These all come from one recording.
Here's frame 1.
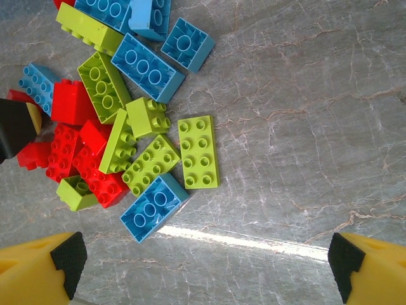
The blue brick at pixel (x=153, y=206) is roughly 0.034 metres across.
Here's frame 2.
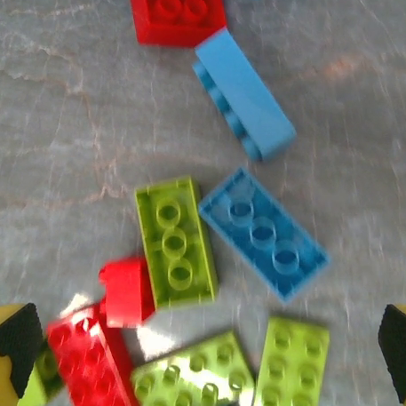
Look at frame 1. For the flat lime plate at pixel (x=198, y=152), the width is 0.033 metres.
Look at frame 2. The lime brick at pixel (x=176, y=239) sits 0.184 metres from the camera.
